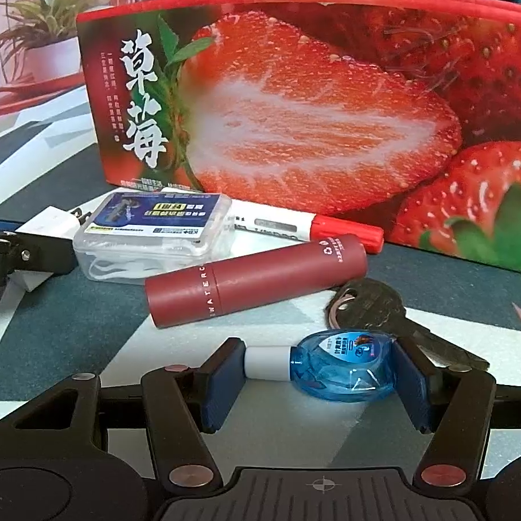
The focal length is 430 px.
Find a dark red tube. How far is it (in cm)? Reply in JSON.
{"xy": [199, 292], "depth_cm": 17.4}
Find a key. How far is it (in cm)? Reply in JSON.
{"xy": [365, 303], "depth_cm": 18.4}
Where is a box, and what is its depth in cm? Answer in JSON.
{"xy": [435, 119], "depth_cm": 18.2}
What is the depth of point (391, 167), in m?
0.204
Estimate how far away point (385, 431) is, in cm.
14.1
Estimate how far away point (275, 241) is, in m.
0.233
